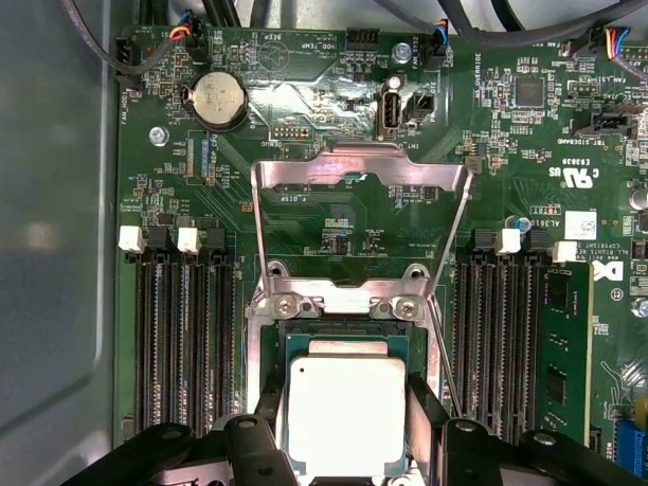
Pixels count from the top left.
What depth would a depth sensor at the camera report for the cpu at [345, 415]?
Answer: 149 mm
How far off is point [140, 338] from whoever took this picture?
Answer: 162 mm
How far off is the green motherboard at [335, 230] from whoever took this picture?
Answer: 166 mm
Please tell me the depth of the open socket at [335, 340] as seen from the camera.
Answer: 153 mm
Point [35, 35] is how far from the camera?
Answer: 118 mm
